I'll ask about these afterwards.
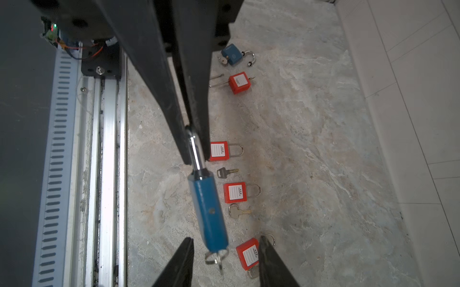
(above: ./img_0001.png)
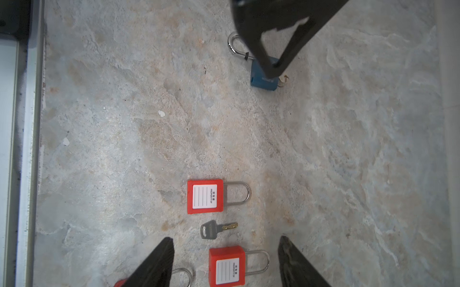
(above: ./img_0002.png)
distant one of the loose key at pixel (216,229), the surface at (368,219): surface at (368,219)
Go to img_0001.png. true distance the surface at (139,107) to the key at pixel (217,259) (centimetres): 32.6
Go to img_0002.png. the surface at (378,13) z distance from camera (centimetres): 31.9
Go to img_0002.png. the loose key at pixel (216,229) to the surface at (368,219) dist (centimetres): 28.1
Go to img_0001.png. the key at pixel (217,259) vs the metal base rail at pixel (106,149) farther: metal base rail
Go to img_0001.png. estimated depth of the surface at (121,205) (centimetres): 30.8
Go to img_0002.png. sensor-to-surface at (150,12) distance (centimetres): 21.7
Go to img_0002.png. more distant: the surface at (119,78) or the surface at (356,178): surface at (356,178)
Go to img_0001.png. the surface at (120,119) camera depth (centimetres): 34.1
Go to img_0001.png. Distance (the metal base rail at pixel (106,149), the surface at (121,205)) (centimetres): 10.9
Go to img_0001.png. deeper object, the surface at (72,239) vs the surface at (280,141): surface at (280,141)
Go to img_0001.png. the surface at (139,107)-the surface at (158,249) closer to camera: surface at (158,249)
